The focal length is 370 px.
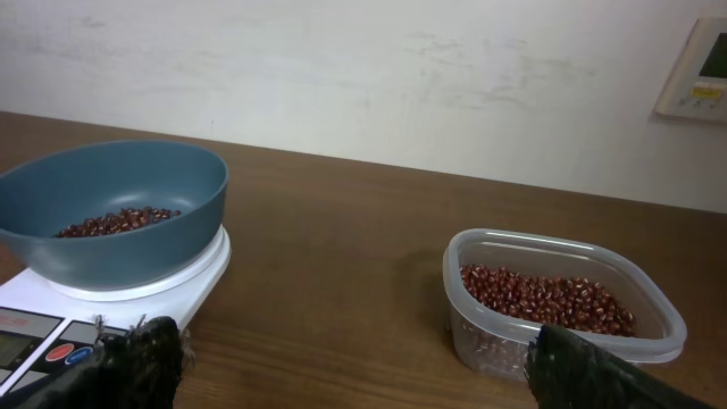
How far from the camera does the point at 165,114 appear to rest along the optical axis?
651 millimetres

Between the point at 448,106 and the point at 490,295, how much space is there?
0.355m

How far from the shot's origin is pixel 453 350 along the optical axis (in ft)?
1.004

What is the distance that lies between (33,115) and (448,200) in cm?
77.9

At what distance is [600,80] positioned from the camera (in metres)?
0.519

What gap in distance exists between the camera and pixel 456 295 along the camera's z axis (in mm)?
260

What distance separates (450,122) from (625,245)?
29.3cm

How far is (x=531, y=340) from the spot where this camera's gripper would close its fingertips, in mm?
185

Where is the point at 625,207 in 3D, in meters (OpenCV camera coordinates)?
(0.415, 0.005, 0.572)

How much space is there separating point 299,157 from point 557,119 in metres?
0.411

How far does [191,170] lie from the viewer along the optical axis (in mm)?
369

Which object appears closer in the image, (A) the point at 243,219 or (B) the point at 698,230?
(A) the point at 243,219

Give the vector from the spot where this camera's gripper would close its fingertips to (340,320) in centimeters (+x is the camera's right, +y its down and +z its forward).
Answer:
(-1.7, 6.8, 22.9)

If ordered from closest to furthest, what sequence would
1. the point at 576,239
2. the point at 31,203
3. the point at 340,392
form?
the point at 340,392
the point at 31,203
the point at 576,239

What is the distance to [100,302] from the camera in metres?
0.286

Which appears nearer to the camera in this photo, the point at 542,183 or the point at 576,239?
the point at 576,239

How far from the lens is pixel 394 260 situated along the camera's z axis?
1.324 feet

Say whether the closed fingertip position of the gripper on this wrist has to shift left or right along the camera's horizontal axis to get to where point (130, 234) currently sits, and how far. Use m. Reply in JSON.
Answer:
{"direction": "left", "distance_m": 0.150}

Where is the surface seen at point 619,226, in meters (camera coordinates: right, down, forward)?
(0.366, 0.032, 0.516)

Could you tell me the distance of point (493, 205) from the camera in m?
0.540

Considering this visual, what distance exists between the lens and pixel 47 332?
0.860ft

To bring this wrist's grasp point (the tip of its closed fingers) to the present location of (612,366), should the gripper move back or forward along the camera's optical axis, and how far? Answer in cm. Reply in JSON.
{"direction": "back", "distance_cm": 2.6}

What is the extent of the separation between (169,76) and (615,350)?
2.260 ft

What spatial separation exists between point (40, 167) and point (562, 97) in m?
0.627

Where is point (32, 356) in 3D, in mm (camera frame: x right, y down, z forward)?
(-223, 103, 248)

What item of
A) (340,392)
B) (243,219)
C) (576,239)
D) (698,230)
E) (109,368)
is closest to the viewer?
(109,368)

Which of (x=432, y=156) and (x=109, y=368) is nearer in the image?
(x=109, y=368)
